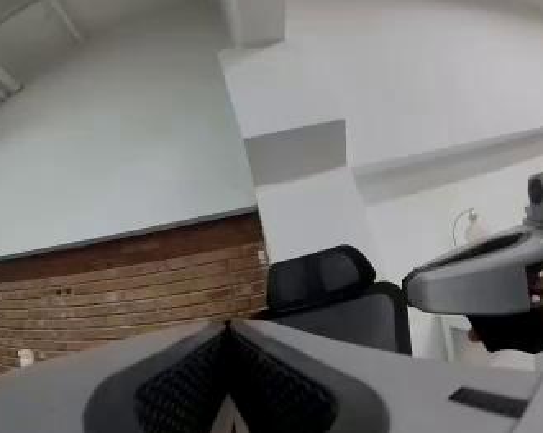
(1) I need to know if the surface at (122,238) is closer than 200 cm to the camera. (yes/no)
Solution: yes
(2) Is it the case that the surface at (310,204) is closer to the camera than the surface at (22,102)? (yes/no)
Solution: yes
(3) Tell me how far it is between the surface at (122,238) and the surface at (155,50). Give it in centimeters. Just the number.
Solution: 125.3
(4) The surface at (383,259): less than 60 cm from camera? (yes/no)
Solution: no
(5) Give the 3D distance separating the surface at (22,102) and the surface at (383,259). Give it in centimeters. Just the number.
Solution: 260.3
(6) How much farther into the scene does the surface at (91,31) lie than the surface at (64,141)? Give it in centimeters. Just the number.
Solution: 22.6
(7) Can you tell how far the surface at (155,50) is from the camera? Give it in centimeters. Just the number.
Solution: 130.6
